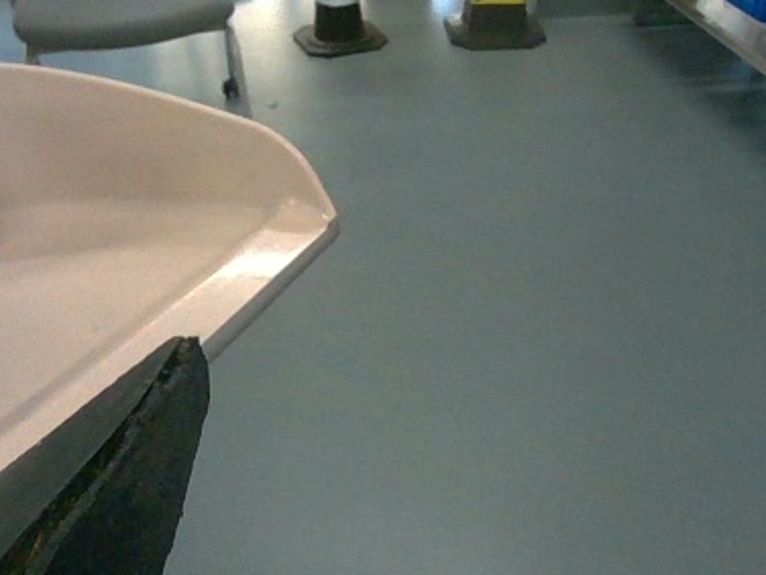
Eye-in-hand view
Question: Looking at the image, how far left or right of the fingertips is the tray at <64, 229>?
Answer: left 150 millimetres

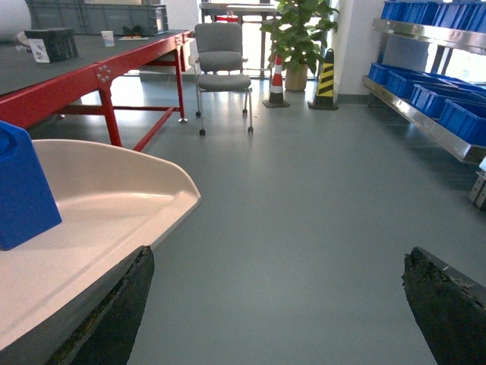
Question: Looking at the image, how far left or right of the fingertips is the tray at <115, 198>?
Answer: left 139 millimetres

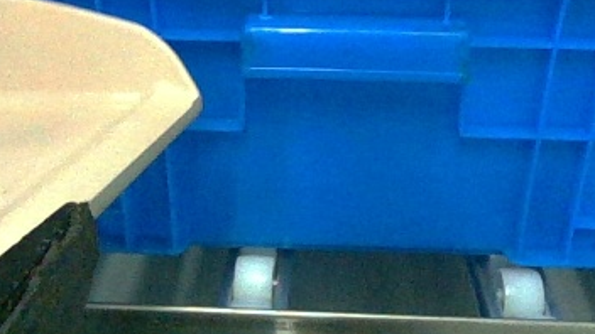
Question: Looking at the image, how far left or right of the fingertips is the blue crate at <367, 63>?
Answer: right 16 millimetres

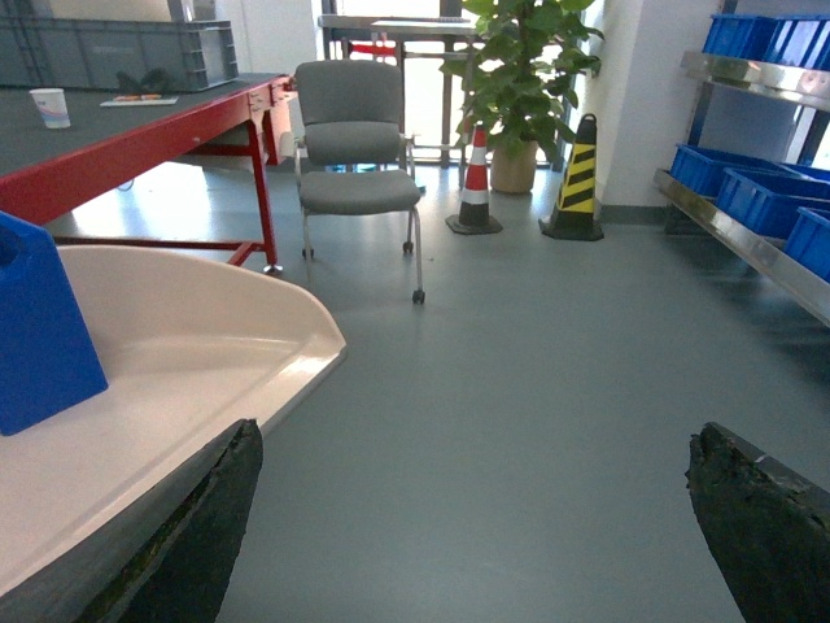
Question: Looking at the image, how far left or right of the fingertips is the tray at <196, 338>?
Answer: left 139 millimetres

